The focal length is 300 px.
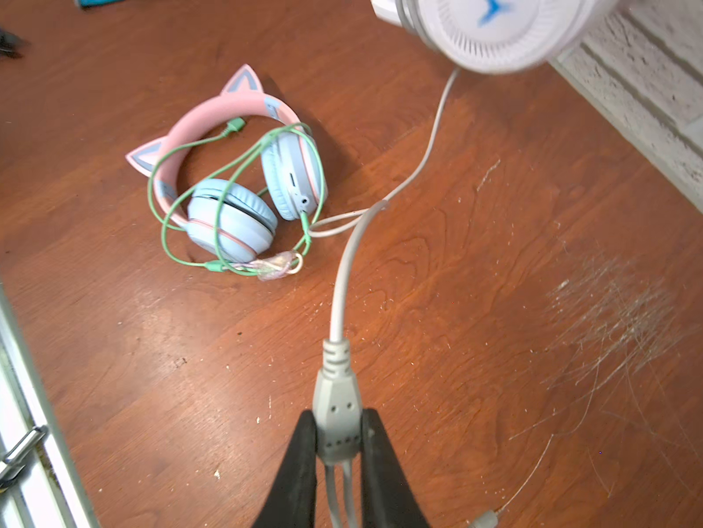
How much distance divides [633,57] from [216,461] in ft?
2.103

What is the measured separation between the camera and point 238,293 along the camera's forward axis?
0.317 meters

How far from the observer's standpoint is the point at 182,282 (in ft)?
1.036

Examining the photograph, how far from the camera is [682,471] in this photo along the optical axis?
0.307 m

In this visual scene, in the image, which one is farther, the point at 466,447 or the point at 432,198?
the point at 432,198

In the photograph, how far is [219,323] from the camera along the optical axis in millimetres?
309

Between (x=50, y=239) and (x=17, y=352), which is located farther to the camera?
(x=50, y=239)

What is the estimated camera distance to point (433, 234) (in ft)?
1.138

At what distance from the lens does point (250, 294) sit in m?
0.317

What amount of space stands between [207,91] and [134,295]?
25.3 centimetres

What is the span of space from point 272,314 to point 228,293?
0.173 ft

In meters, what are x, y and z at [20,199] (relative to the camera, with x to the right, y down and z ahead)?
(-0.386, -0.070, 0.325)

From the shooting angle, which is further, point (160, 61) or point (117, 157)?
point (160, 61)

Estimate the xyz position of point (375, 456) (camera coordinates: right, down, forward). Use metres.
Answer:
(0.006, 0.044, 0.073)

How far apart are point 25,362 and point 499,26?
478mm

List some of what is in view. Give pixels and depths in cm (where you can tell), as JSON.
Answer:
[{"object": "grey splitter", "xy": [335, 389], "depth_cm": 8.5}, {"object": "white cable", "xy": [341, 283]}, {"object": "green cable", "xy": [234, 124]}]

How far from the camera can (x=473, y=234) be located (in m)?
0.350

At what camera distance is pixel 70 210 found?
0.326 meters
